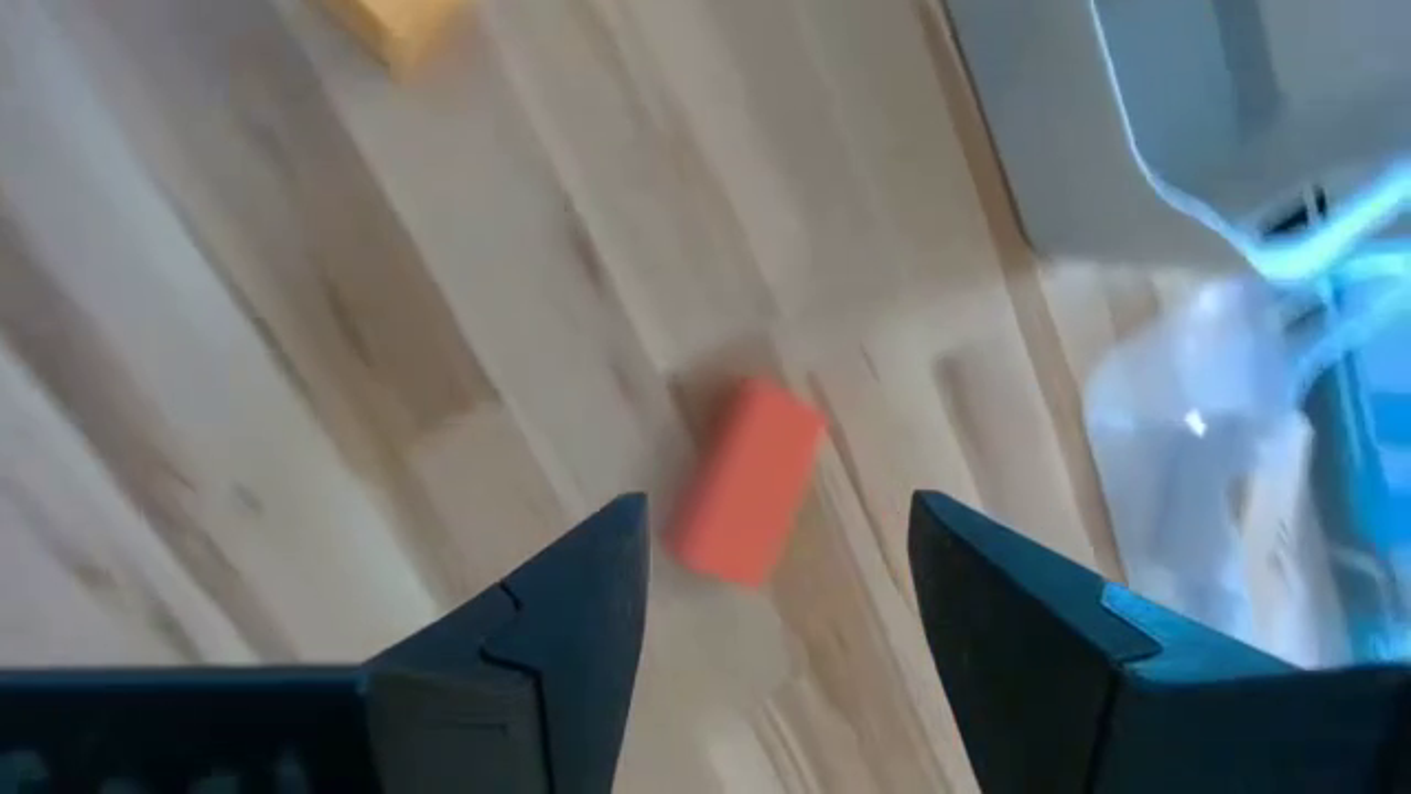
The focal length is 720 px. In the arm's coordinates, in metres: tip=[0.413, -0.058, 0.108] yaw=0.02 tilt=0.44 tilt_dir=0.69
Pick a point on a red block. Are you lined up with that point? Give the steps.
Red block: pixel (744, 479)
Where the gripper would land: (621, 425)
Error right in the picture ~ 0.035 m
Error up in the picture ~ -0.016 m
Picture right, in the arm's axes = (cos(yaw), sin(yaw)) = (cos(0.02), sin(0.02)) = (1.000, 0.020)
Picture up, in the arm's axes = (-sin(yaw), cos(yaw)) = (-0.020, 1.000)
Move = error right * picture right + error up * picture up = 0.035 * (1.000, 0.020) + (-0.016) * (-0.020, 1.000) = (0.035, -0.015) m
Target = tip + move = (0.413, -0.058) + (0.035, -0.015) = (0.448, -0.073) m
Length of the move = sqrt(0.035**2 + (-0.015)**2) = 0.038 m
Lined up (within 0.02 m)? 0.038 >= 0.02, so no
